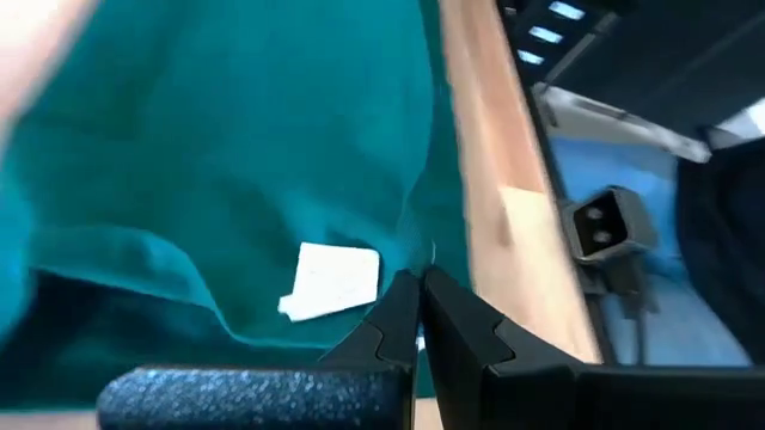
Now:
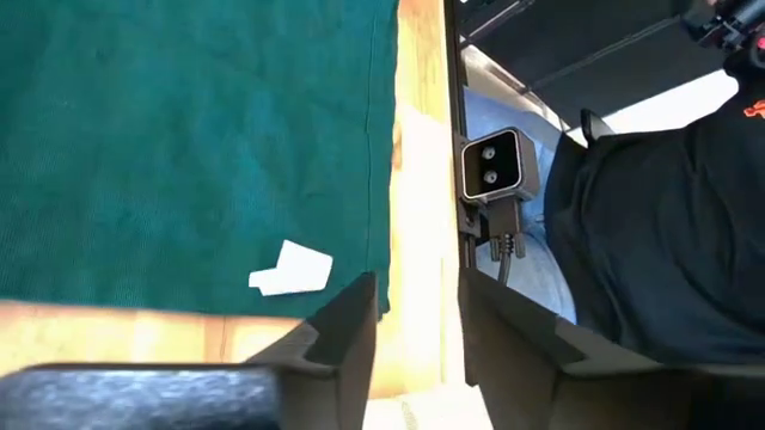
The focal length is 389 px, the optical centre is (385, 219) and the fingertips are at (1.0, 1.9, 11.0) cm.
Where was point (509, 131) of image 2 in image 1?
[610, 191]
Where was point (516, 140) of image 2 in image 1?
[618, 200]
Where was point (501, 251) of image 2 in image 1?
[632, 308]
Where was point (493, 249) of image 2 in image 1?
[622, 306]
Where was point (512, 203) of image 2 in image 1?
[628, 260]
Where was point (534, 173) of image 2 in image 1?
[645, 224]
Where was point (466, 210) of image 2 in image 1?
[585, 272]
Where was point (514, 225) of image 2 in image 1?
[636, 282]
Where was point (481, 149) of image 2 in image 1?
[585, 211]
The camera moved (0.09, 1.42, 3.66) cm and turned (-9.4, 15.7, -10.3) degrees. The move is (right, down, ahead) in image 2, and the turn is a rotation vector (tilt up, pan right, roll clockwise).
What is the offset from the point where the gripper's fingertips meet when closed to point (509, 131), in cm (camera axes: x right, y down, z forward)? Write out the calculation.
Same point in image 1: (610, 191)
Lens distortion: small
With the camera's turn undone = (610, 191) rotated by (9.4, -15.7, 10.3) degrees = (494, 161)
Parallax in y = 161 − 131 = 30 px
Pixels from centre = 161 − 219 = -58 px
Depth = (focal length × move down − pixels from centre × move ahead) ÷ parallax = (389 × 1.42 − (-58) × 3.66) ÷ 30 = (552.38 − (-212.28)) ÷ 30 = 764.66 ÷ 30 = 25.5 cm
Right of the camera = (x − centre x) × depth ÷ focal length = (509 − 385) × 25.5 ÷ 389 = 8.1 cm
Down from the camera = (y − centre y) × depth ÷ focal length = (131 − 219) × 25.5 ÷ 389 = -5.8 cm
Offset = (right, down, depth) − fingertips = (8.1, -5.8, 25.5) − (1.0, 1.9, 11.0) = (7.1, -7.7, 14.5) cm
Between the fingers? no
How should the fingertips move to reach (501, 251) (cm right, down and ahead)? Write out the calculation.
Same point in image 1: (632, 308)
Lens distortion: small, but the parallax is too slight for a reliable depth
Estimated depth ≈ 25.9 cm
Right of the camera = (x − centre x) × depth ÷ focal length = (501 − 385) × 25.9 ÷ 389 = 7.7 cm
Down from the camera = (y − centre y) × depth ÷ focal length = (251 − 219) × 25.9 ÷ 389 = 2.1 cm
Offset = (right, down, depth) − fingertips = (7.7, 2.1, 25.9) − (1.0, 1.9, 11.0) = (6.7, 0.2, 14.9) cm
Between the fingers? no
